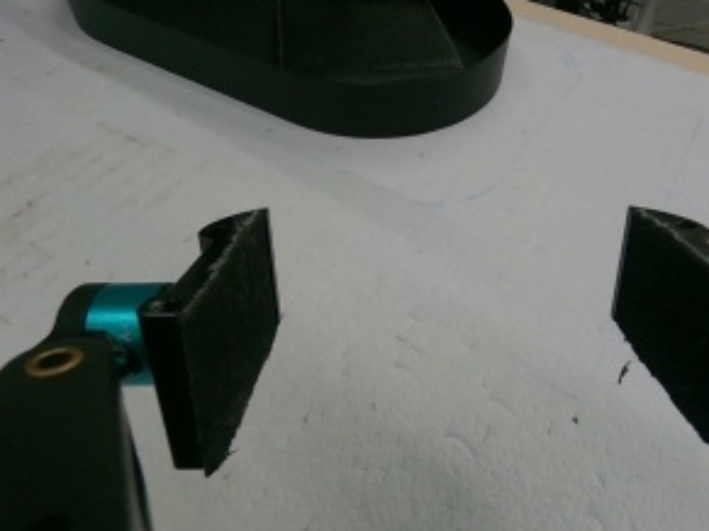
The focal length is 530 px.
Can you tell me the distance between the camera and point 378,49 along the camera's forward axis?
0.29 metres

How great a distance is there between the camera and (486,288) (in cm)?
20.1

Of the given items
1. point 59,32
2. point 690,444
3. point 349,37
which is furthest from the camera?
point 59,32

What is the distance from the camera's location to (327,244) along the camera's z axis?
0.22 metres

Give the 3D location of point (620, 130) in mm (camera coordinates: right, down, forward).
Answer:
(139, -71, 266)

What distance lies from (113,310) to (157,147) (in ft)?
0.65

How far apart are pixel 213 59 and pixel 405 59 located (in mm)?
99

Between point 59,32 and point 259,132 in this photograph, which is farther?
point 59,32

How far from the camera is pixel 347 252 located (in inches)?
8.47

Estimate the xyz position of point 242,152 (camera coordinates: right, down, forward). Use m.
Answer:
(-0.053, -0.054, 0.260)

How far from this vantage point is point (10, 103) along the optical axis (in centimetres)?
29.1

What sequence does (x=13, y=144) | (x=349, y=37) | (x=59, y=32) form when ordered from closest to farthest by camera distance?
(x=13, y=144)
(x=349, y=37)
(x=59, y=32)

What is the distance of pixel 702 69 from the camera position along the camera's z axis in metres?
0.31

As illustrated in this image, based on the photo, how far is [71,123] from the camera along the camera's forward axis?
0.28 metres

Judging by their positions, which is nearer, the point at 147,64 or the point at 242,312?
the point at 242,312

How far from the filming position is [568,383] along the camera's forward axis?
172 millimetres

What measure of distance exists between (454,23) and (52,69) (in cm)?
23.9

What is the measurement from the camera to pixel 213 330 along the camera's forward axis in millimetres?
85

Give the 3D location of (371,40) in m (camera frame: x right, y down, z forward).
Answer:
(0.010, -0.127, 0.299)

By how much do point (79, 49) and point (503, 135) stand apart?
0.25 m

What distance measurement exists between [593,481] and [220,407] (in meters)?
0.12

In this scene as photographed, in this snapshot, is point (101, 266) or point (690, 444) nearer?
point (690, 444)

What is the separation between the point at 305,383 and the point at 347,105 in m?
0.14
